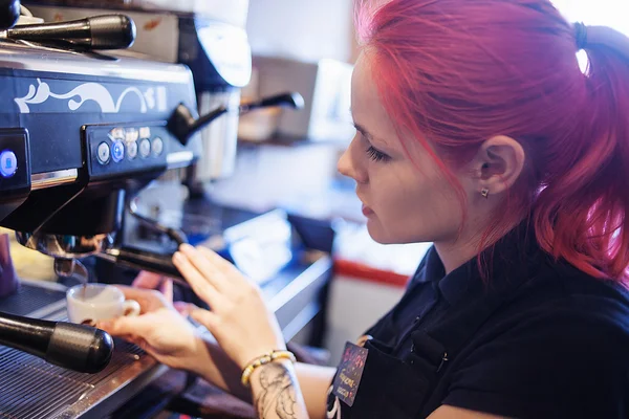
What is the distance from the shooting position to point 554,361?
0.52 m

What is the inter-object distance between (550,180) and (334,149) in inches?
80.5

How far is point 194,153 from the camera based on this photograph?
2.57 feet

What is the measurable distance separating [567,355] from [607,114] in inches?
10.1

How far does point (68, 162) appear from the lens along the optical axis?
56 centimetres

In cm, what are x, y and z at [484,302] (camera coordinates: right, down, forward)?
(20, 11, 63)

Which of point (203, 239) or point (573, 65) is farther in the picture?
point (203, 239)

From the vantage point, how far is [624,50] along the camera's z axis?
1.88 feet

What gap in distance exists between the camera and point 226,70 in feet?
2.75

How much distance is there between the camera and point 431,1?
579 millimetres

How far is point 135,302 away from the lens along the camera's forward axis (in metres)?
0.77

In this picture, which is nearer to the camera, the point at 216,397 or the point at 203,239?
the point at 216,397

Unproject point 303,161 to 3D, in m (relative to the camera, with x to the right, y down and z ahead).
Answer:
(-0.05, -0.20, 2.31)

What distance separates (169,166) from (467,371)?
1.47 ft

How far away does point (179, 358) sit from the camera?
0.75 meters

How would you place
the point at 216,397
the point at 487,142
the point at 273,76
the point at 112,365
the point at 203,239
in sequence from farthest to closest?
the point at 273,76
the point at 203,239
the point at 216,397
the point at 112,365
the point at 487,142

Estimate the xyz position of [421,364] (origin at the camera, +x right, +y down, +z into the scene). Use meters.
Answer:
(0.13, 0.18, 0.65)

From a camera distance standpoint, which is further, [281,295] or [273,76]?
[273,76]

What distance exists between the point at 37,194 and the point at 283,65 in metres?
1.20

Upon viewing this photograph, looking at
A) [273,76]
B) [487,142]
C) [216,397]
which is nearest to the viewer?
[487,142]

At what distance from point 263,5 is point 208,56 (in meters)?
0.78

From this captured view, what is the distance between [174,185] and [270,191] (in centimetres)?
83

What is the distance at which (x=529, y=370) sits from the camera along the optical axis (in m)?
0.53
